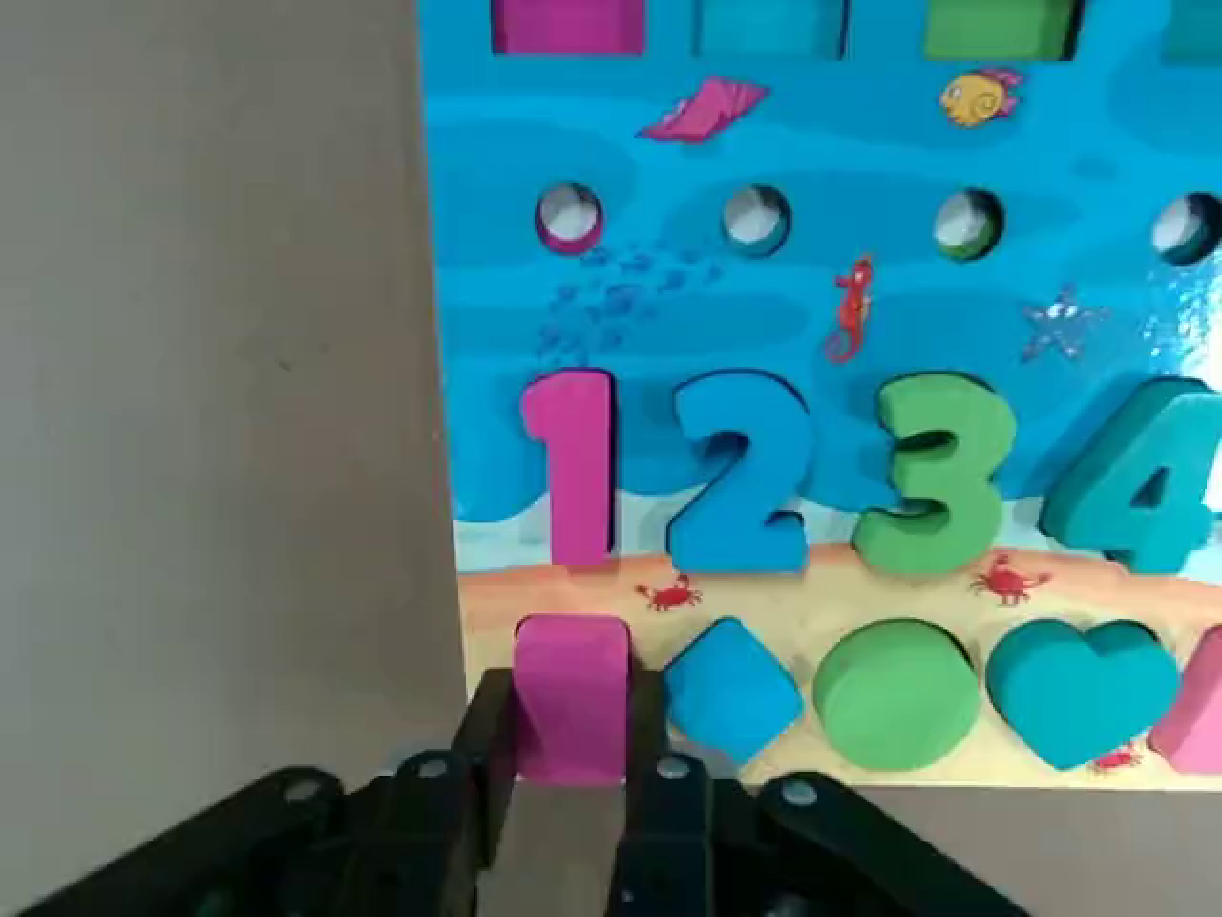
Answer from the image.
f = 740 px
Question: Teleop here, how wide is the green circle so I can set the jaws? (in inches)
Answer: 1.3

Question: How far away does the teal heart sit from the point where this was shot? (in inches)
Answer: 5.8

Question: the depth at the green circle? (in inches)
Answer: 5.8

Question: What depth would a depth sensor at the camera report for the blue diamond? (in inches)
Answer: 5.8

